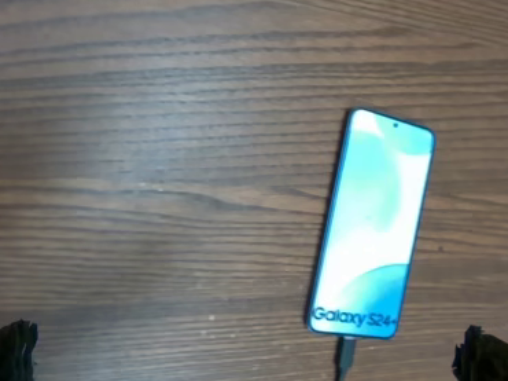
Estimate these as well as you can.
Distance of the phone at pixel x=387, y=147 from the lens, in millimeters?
The phone at pixel x=387, y=147 sits about 314 millimeters away.
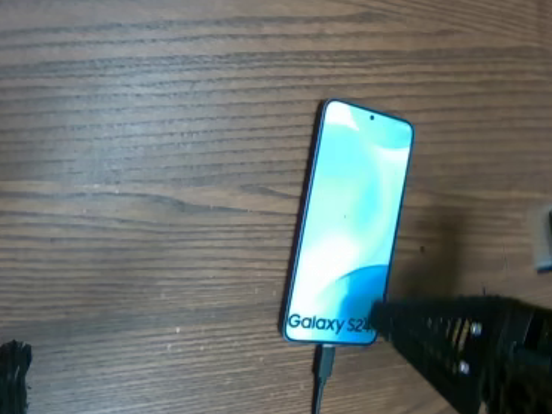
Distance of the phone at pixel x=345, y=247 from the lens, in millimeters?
The phone at pixel x=345, y=247 sits about 318 millimeters away.
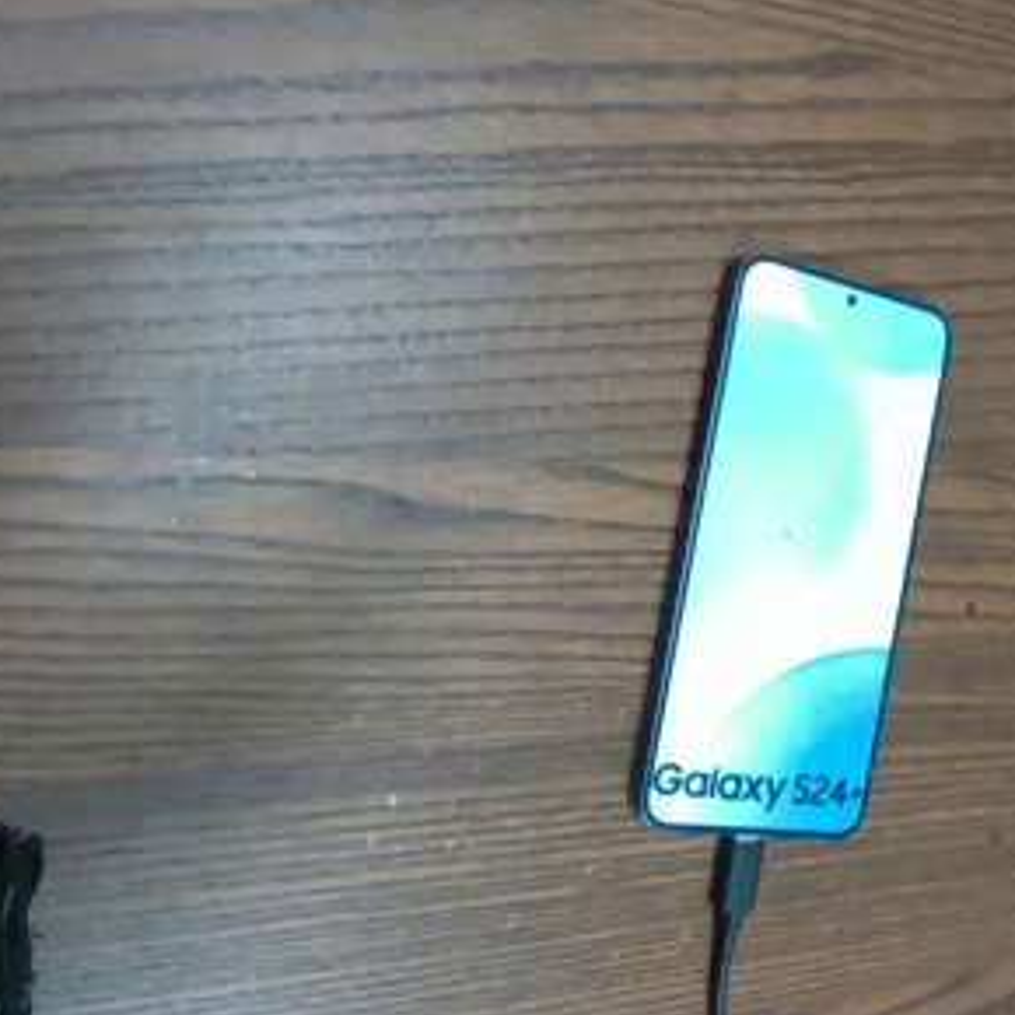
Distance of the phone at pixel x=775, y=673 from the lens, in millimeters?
The phone at pixel x=775, y=673 sits about 317 millimeters away.
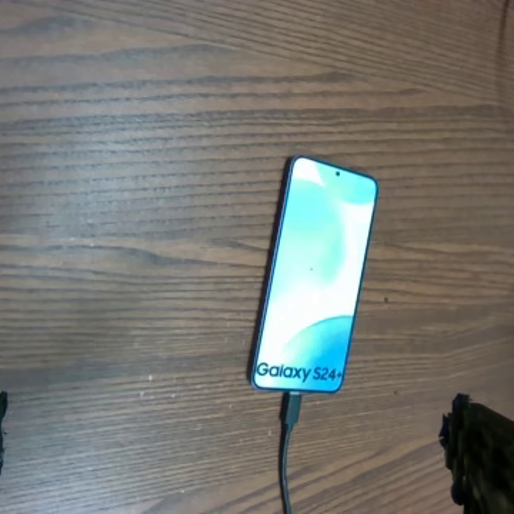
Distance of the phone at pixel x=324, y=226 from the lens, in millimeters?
The phone at pixel x=324, y=226 sits about 317 millimeters away.
